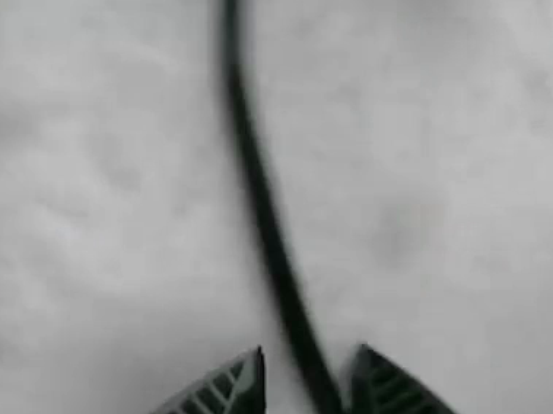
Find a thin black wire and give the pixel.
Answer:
[261, 191]

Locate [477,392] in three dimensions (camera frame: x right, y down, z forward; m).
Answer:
(0.039, 0.036, 0.124)

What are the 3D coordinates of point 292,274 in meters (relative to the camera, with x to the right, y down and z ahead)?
(0.003, 0.012, 0.118)

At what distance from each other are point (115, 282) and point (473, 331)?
0.07 m

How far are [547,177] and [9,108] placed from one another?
9.0 cm

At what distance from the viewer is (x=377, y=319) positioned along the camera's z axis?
12.0 centimetres

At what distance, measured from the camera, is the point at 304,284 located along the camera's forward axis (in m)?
0.12

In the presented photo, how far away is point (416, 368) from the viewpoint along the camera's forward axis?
12.3 centimetres

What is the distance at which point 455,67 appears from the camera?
106mm

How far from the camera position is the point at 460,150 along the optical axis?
0.11 metres

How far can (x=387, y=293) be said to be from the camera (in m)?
0.12

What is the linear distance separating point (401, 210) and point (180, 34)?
47mm

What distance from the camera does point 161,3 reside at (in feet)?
0.35

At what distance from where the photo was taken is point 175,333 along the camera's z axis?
0.12 metres
